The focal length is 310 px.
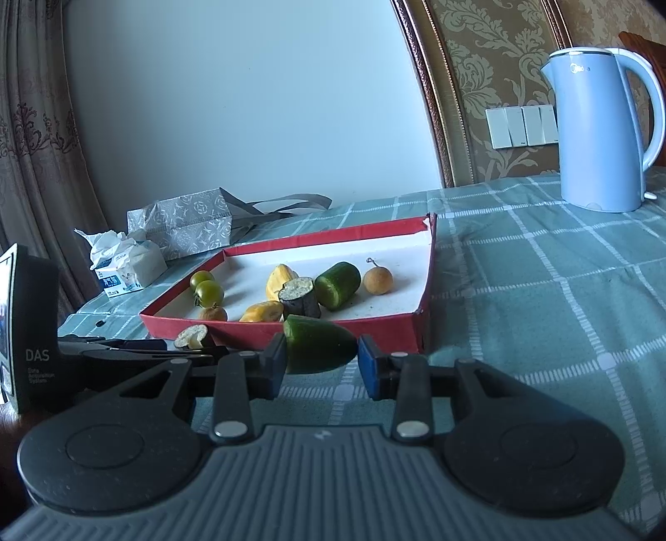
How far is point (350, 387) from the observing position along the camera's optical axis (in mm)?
192

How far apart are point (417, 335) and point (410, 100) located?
63.4 centimetres

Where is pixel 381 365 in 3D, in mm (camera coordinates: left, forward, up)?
(-19, 95, -32)

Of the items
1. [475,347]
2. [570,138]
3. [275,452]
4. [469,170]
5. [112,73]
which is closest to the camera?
[275,452]

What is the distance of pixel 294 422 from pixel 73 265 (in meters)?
1.11

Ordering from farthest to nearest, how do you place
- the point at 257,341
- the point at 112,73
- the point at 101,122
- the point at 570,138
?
the point at 101,122 > the point at 112,73 > the point at 570,138 > the point at 257,341

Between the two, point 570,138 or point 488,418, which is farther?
point 570,138

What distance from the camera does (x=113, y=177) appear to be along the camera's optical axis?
97.4cm

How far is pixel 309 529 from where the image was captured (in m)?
0.03

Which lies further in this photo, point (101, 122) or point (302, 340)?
point (101, 122)

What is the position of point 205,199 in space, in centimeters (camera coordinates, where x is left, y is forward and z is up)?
(22.8, 56.5, 12.8)

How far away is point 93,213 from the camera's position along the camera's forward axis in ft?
3.30

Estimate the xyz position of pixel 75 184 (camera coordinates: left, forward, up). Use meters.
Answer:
(1.003, 0.929, 0.332)

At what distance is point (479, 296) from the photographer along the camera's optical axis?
0.775ft

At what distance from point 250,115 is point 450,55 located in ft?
1.74

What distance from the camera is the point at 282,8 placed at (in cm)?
59.4

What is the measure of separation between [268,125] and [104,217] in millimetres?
836

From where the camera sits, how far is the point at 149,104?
813 mm

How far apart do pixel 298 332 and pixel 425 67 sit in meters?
0.62

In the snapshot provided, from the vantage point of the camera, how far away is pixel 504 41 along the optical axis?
446 mm

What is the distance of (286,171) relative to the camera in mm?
803

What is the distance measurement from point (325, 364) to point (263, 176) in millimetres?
769
